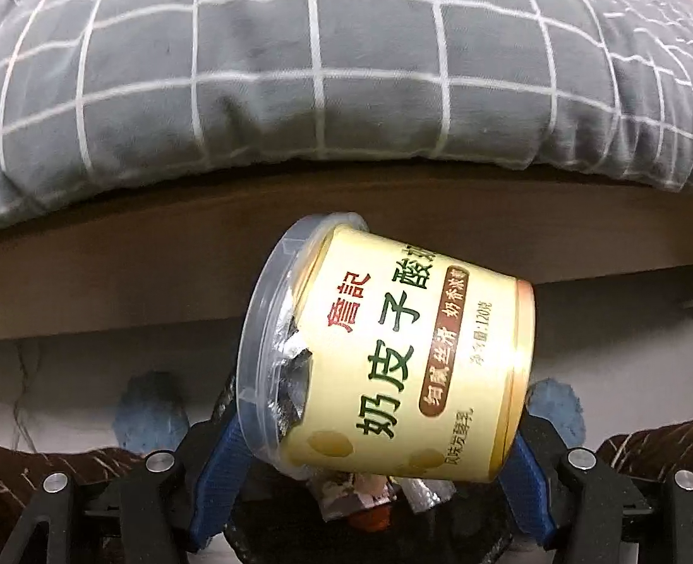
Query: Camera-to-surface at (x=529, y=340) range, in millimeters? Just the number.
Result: 87
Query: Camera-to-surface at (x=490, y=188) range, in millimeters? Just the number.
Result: 213
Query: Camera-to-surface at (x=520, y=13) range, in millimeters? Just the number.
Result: 127
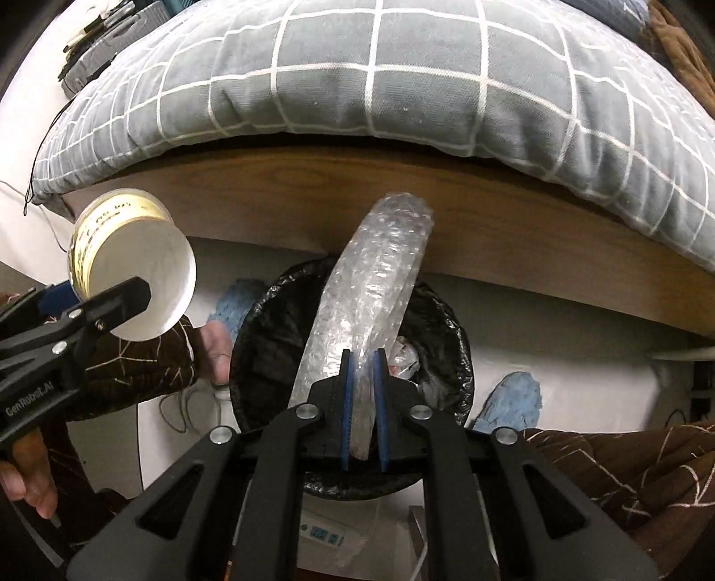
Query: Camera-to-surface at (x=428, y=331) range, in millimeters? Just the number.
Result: 336
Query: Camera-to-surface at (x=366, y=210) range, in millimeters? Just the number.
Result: 224
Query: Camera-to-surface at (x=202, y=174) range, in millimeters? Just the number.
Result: 205
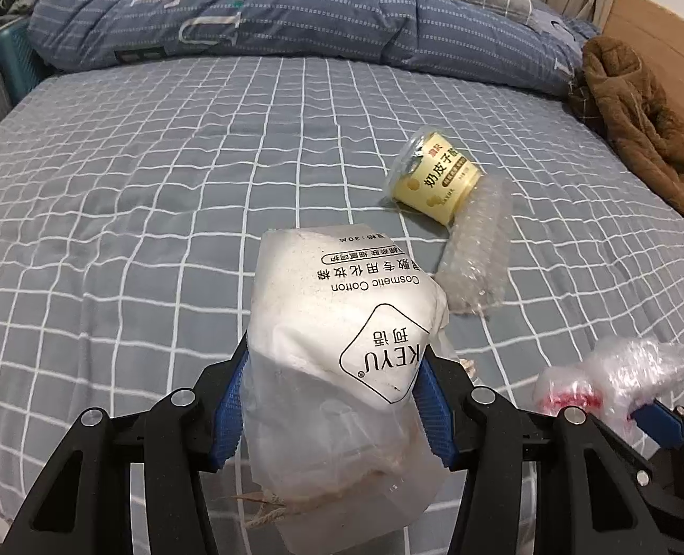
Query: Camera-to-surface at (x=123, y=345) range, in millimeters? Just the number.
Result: 195
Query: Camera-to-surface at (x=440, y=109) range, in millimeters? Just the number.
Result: 533
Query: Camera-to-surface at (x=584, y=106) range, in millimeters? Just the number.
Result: 647
